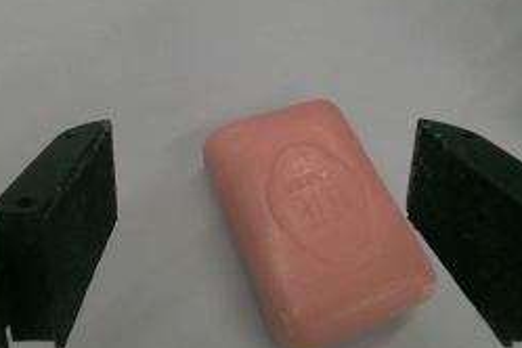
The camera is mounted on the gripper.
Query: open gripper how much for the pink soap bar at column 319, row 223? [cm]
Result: roughly 5.1 cm
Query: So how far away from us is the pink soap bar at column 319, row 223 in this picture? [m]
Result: roughly 0.139 m
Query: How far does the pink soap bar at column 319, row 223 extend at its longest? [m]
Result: roughly 0.074 m
